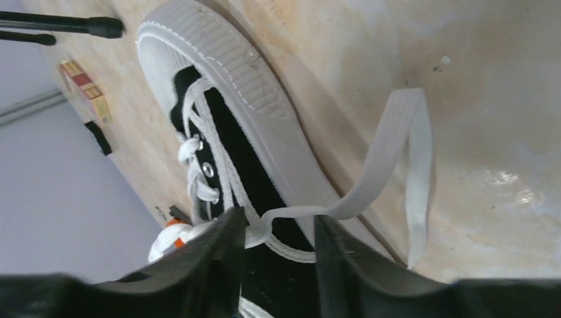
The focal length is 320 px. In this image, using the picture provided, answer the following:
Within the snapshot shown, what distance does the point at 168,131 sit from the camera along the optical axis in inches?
14.34

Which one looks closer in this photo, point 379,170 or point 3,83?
point 379,170

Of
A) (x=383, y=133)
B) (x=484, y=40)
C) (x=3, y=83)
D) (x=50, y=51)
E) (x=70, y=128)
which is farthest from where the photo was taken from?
(x=70, y=128)

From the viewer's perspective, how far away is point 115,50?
1.163ft

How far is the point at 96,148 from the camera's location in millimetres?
834

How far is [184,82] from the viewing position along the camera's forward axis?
167 millimetres

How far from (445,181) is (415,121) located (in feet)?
0.100

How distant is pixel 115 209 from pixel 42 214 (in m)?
0.149

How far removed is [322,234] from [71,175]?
33.81 inches

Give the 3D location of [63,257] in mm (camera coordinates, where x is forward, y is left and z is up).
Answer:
(726, 492, -222)

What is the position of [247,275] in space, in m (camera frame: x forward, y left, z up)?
(0.157, 0.016, -0.057)

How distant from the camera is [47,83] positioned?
80.4 cm

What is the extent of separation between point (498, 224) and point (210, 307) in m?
0.114

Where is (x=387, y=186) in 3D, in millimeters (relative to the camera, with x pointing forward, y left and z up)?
(159, -53, -14)

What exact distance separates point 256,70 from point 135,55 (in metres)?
0.205

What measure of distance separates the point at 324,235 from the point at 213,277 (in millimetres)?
43

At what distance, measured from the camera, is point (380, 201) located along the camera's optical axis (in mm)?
168

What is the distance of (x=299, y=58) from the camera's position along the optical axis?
159mm

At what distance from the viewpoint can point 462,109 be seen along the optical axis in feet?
0.371

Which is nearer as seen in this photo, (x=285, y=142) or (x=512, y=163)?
(x=512, y=163)

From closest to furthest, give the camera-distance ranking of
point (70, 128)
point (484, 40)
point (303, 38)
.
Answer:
point (484, 40) → point (303, 38) → point (70, 128)

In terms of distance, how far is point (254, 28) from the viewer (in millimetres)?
172

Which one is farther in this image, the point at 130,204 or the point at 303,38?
the point at 130,204
